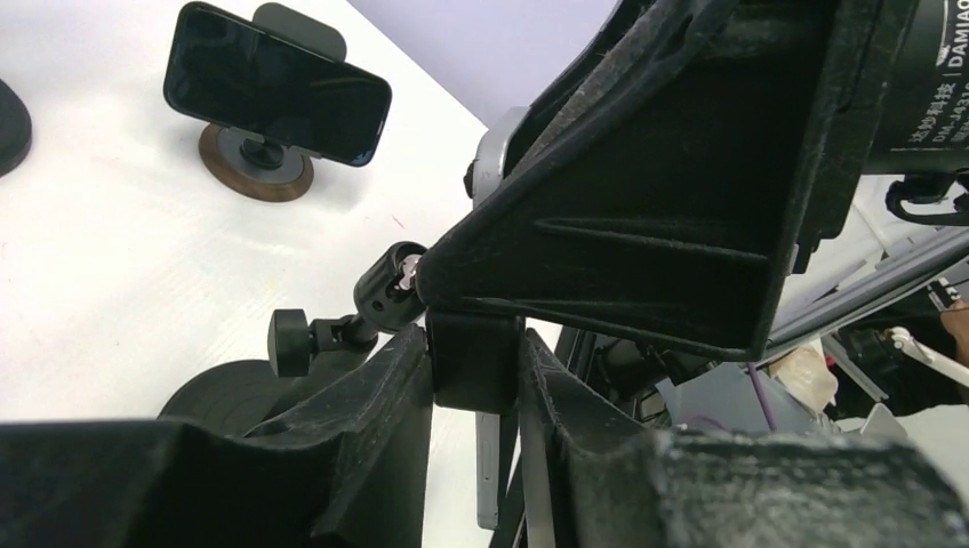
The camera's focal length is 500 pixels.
Q1. To hold on to the part of the low stand at pixel (261, 168) with a single half-width crop, which side should I cut away, left or right?
A: right
B: left
A1. A: right

Q2. Which way should the black phone slide to get closer to the centre of the photo, right or left?
A: left
B: right
A2. B: right

Q3. Which thirds line would the black phone have to cross the centre of the frame to reach: right or left?
A: left
B: right
A3. B: right

Q4. If I poke the black base plate at pixel (223, 400) on its left side, will it slide toward the centre of the photo?
A: yes
B: no
A4. A: yes

